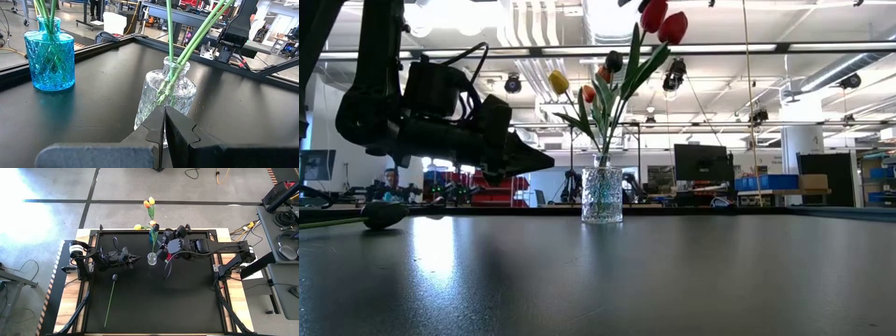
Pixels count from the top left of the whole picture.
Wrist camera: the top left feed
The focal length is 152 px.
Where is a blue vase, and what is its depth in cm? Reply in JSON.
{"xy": [49, 52], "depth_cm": 21.8}
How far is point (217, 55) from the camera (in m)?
0.587
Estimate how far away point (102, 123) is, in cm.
20.7
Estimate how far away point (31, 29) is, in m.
3.006
